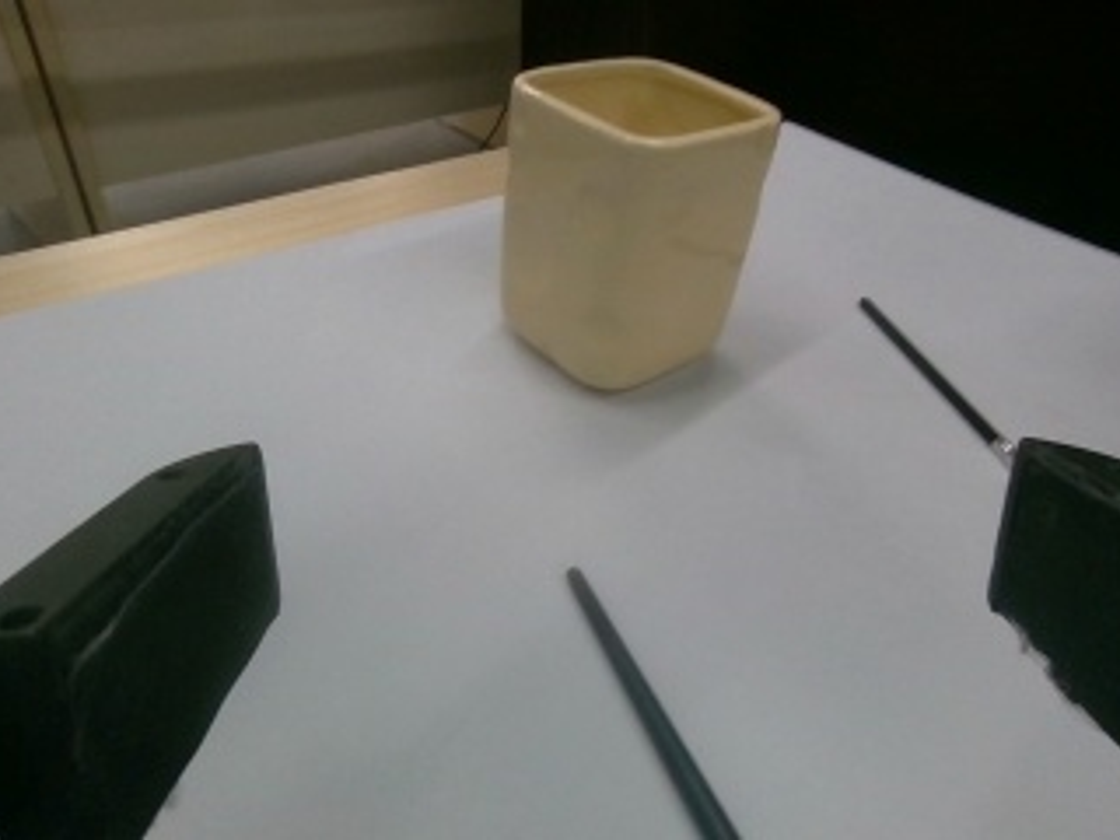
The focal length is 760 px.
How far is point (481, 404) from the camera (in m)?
0.307
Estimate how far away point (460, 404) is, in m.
0.306
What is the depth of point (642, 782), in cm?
19.7
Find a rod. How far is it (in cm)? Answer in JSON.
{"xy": [701, 806], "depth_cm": 19.0}
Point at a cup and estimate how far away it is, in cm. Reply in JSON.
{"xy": [642, 141], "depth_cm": 24.6}
